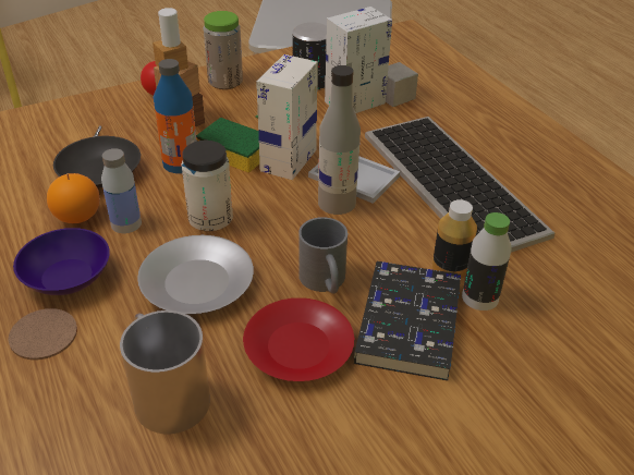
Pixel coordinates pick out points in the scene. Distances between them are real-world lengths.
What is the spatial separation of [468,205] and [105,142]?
2.074 feet

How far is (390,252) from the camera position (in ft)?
3.633

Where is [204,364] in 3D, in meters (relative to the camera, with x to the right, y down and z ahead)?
(-0.126, 0.142, 0.843)

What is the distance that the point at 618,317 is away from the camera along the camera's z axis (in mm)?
1015

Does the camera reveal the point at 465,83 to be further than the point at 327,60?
Yes

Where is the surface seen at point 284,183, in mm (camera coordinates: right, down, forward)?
(-52, -88, 1231)

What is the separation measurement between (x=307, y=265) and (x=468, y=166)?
380 mm

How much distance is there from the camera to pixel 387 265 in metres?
1.052

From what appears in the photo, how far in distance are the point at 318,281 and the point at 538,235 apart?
0.343 m

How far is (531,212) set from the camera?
116.0 centimetres

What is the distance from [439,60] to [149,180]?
26.66 inches

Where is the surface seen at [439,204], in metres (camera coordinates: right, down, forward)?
(0.190, -0.051, 1.173)

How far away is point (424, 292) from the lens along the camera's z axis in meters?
1.012

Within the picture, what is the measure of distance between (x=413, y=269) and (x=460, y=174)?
0.253m

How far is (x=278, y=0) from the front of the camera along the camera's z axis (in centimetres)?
256.8

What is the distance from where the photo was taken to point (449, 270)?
1.056 m

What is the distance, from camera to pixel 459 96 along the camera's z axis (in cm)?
145.3

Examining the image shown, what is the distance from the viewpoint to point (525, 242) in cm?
111.0

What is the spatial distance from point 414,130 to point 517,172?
7.61 inches
